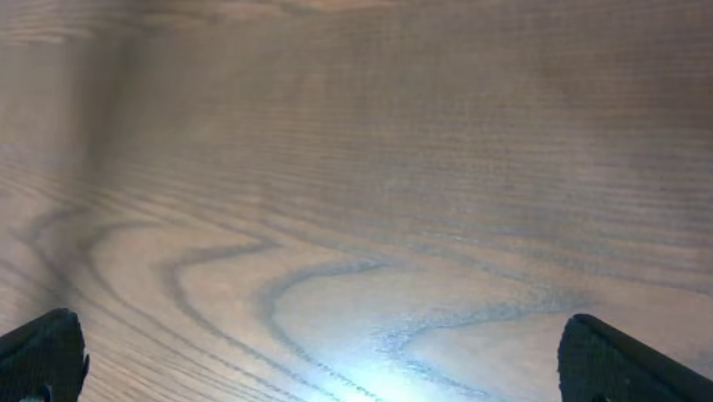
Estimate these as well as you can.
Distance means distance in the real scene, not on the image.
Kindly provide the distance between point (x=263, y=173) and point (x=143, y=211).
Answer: ~12.5 centimetres
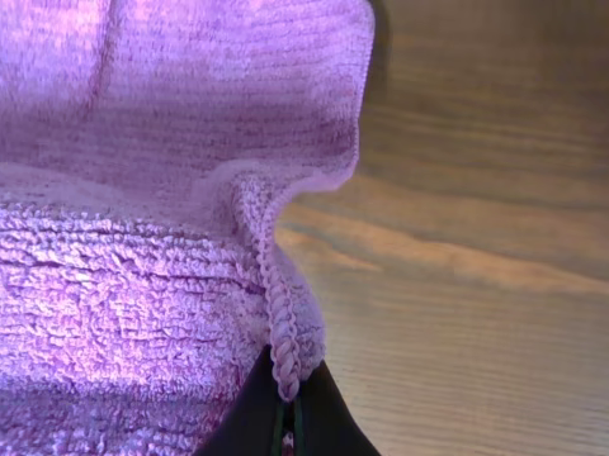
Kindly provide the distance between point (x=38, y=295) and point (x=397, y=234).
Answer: ~16.8 centimetres
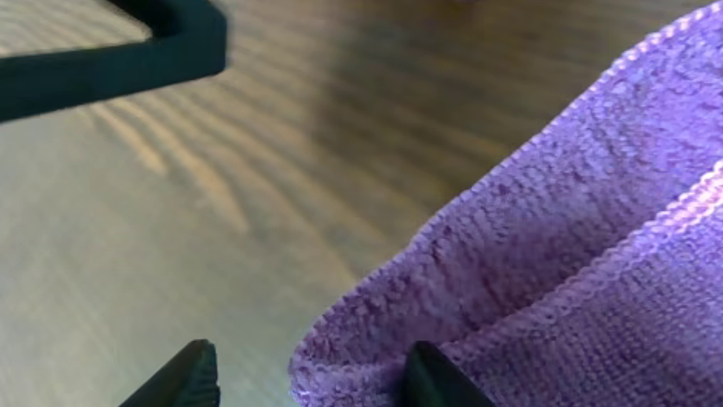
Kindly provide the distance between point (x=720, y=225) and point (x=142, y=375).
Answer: ~18.7 centimetres
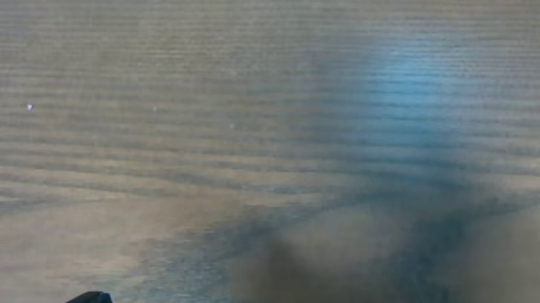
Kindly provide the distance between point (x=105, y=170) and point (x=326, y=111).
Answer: ~10.6 centimetres
